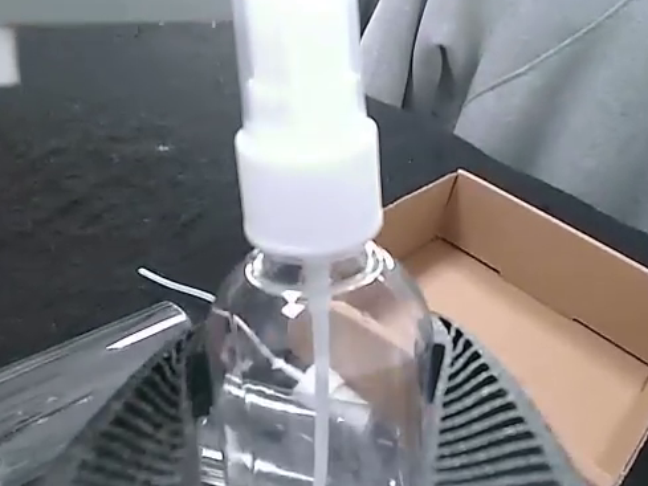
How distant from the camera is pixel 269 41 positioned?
0.09m

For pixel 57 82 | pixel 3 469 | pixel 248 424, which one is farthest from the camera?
pixel 57 82

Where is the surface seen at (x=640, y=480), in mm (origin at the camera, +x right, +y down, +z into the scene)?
(141, 105, 269)

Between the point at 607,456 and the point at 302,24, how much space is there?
0.25 m

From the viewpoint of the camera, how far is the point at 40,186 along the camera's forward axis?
39.0 centimetres

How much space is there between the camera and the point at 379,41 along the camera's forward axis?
0.62m

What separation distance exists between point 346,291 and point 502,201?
273 millimetres

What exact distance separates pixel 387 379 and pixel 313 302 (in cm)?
2.0

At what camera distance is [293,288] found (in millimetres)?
107

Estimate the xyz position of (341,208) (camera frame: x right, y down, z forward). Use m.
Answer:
(0.003, -0.006, 0.098)

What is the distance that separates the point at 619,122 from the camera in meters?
0.57

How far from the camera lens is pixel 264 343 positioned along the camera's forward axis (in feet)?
0.36

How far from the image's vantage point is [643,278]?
314mm

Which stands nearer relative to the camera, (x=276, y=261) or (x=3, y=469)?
(x=276, y=261)

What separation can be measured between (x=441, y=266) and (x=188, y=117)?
0.802 ft

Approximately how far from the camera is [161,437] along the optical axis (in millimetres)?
99

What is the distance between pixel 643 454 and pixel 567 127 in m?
0.39

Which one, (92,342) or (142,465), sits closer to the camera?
(142,465)

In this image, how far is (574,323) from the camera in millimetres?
343

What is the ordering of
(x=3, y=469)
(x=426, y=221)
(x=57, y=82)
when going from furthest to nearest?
(x=57, y=82) → (x=426, y=221) → (x=3, y=469)

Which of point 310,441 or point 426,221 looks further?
point 426,221

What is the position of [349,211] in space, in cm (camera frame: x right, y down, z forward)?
(0.4, -0.5, 9.9)

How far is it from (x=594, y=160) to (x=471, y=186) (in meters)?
0.29
